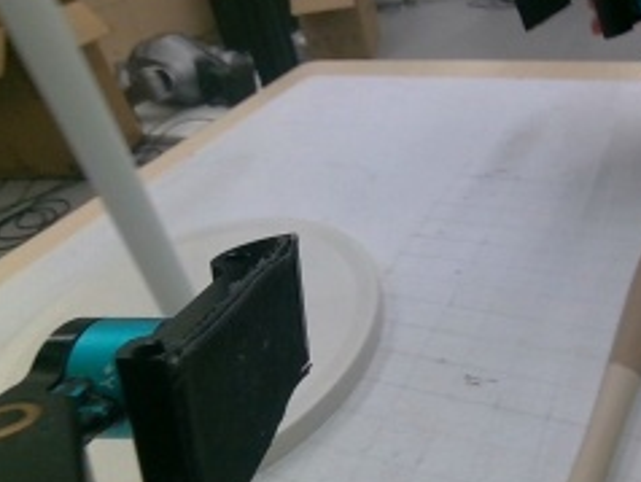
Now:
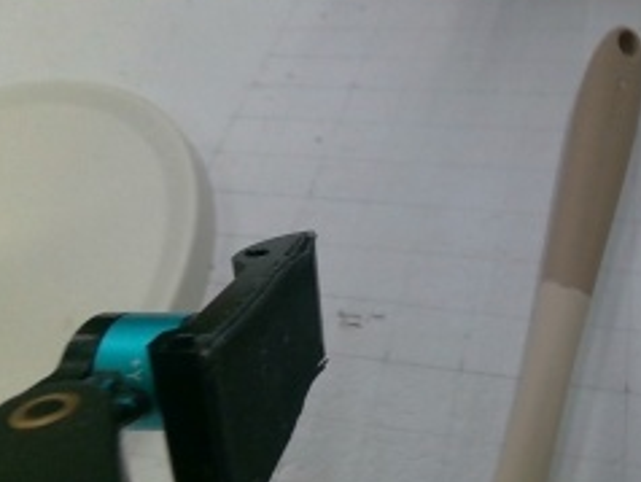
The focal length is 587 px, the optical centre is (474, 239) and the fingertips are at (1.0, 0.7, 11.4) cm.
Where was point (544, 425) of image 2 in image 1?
[604, 455]
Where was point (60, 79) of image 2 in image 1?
[289, 217]
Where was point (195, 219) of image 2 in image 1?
[374, 311]
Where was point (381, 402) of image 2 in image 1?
[491, 430]
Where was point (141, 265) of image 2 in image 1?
[336, 333]
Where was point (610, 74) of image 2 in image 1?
out of view
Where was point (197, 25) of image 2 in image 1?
[379, 195]
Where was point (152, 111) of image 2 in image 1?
[350, 242]
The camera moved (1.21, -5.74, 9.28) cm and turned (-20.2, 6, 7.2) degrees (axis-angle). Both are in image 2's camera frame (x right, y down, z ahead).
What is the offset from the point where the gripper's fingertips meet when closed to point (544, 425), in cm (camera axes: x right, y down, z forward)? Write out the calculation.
In image 1: (604, 455)
Lens distortion: small
With the camera's turn undone = (604, 455) rotated by (20.2, -6, -7.2) degrees = (546, 225)
Parallax in y = 225 - 425 = -200 px
Pixels from centre = 225 - 239 = -14 px
Depth = (focal length * move down - pixels from centre * move ahead) / parallax = (587 * (-5.74) - (-14) * 9.28) / (-200) = (-3369.38 - (-129.92)) / (-200) = -3239.46 / (-200) = 16.2 cm
Right of the camera = (x - centre x) * depth / focal length = (544 - 474) * 16.2 / 587 = 1.9 cm
Down from the camera = (y - centre y) * depth / focal length = (425 - 239) * 16.2 / 587 = 5.1 cm
From the fingertips = (right, down, depth) - fingertips = (1.9, 5.1, 16.2) - (1.0, 0.7, 11.4) = (0.9, 4.4, 4.8) cm
Would closing now pinch that exact spot? no
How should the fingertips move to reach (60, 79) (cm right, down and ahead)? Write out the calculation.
In image 1: (289, 217)
Lens distortion: small
With the camera's turn undone = (289, 217) rotated by (20.2, -6, -7.2) degrees = (186, 24)
Parallax in x = 186 - 60 = 126 px
Pixels from centre = 186 - 474 = -288 px
Depth = (focal length * move right - pixels from centre * move ahead) / parallax = (587 * 1.21 - (-288) * 9.28) / 126 = (710.27 - (-2672.64)) / 126 = 3382.91 / 126 = 26.8 cm
Right of the camera ≈ -19.1 cm
Down from the camera ≈ -7.4 cm
From the fingertips = (right, down, depth) - fingertips = (-19.1, -7.4, 26.8) - (1.0, 0.7, 11.4) = (-20.1, -8.1, 15.4) cm
Would closing now pinch that exact spot? no
